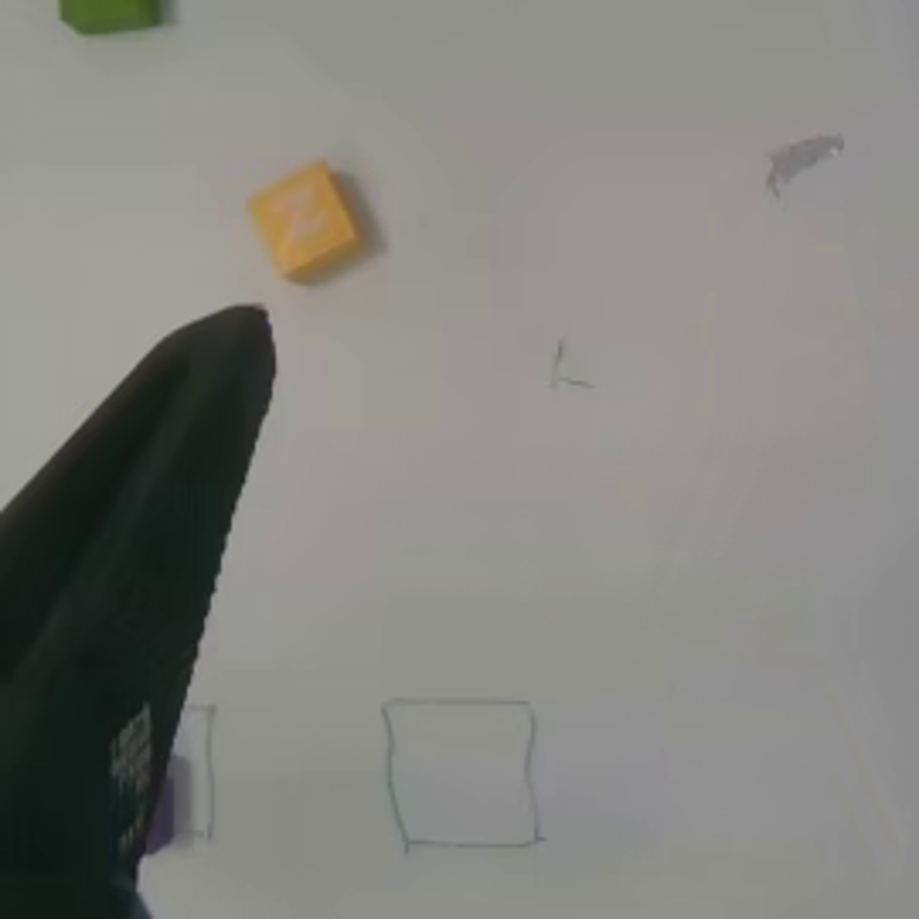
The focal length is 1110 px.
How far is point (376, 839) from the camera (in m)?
0.365
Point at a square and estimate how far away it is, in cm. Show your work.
Position in the image: (457, 740)
Opposite edges: (459, 701), (463, 847)
Apparent size = √((463 − 459)² + (847 − 701)²) = 146 px
Physical size ≈ 4.8 cm
Depth = focal length × physical size ÷ apparent size = 1110 × 4.8 ÷ 146 = 36.5 cm
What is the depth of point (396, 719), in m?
0.368
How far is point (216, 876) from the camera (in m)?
0.368
